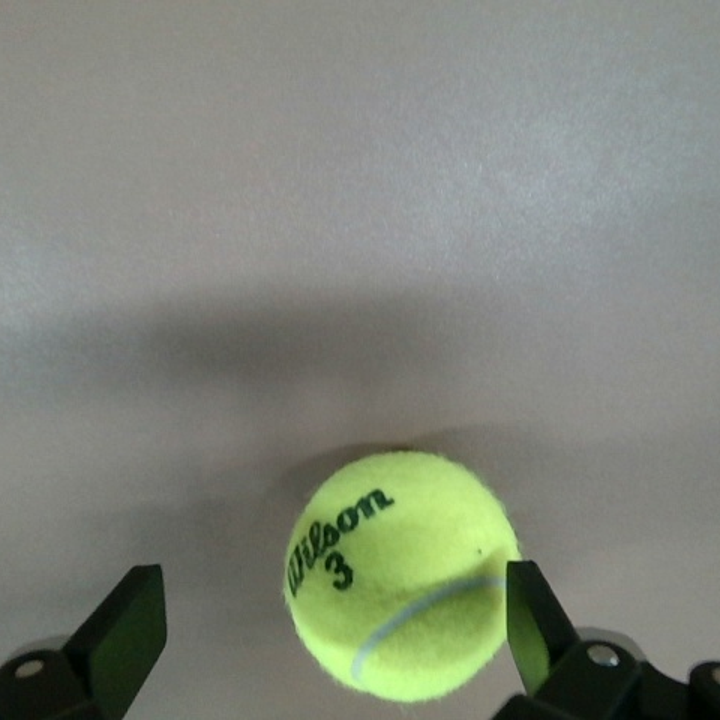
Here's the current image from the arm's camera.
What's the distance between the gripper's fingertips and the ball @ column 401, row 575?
2.4 cm
